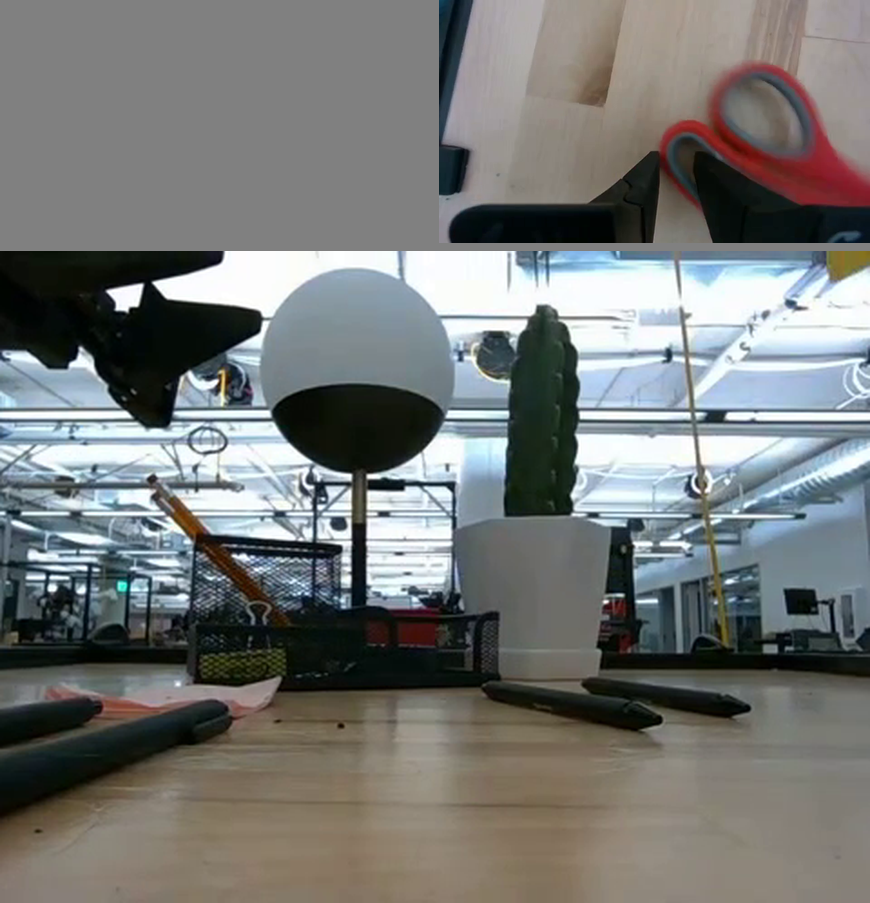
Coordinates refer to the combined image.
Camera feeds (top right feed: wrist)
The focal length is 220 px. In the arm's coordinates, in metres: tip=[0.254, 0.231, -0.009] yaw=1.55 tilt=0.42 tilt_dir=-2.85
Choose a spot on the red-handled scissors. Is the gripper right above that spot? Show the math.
Red-handled scissors: at (762, 144)
Spot straight below the gripper: (676, 159)
Gap right in the picture ≈ 0.040 m
Gap up in the picture ≈ 0.008 m
Picture right, in the arm's axes = (cos(yaw), sin(yaw)) = (cos(1.55), sin(1.55)) = (0.021, 1.000)
Picture up, in the arm's axes = (-sin(yaw), cos(yaw)) = (-1.000, 0.021)
Move = gap right * picture right + gap up * picture up = 0.040 * (0.021, 1.000) + 0.008 * (-1.000, 0.021) = (-0.007, 0.040) m
New position = tip + move = (0.254, 0.231) + (-0.007, 0.040) = (0.247, 0.271) m
Length of the move = sqrt((-0.007)^2 + 0.040^2) = 0.041 m
Lined up (within 0.02 m)? 0.041 >= 0.02, so no
